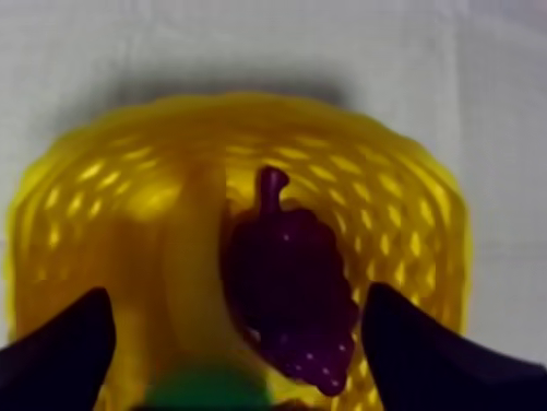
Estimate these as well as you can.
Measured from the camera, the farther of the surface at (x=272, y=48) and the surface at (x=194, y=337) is the surface at (x=272, y=48).
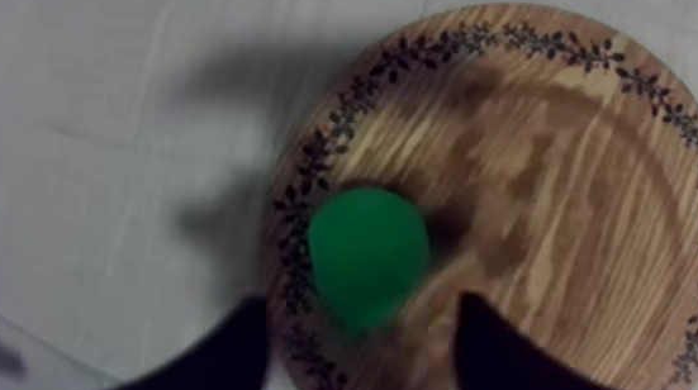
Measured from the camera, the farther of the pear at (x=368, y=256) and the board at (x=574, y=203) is the board.
